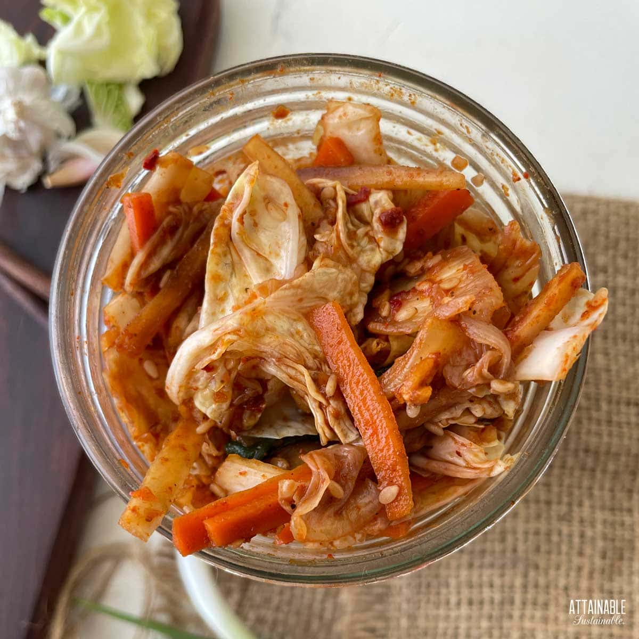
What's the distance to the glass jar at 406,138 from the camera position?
About 0.192 m
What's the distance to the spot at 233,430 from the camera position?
About 0.166 m
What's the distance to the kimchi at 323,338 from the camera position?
About 0.157 m
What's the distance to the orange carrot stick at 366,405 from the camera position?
About 0.153 m
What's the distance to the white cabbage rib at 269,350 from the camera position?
About 0.156 m
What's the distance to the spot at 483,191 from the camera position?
About 0.188 m
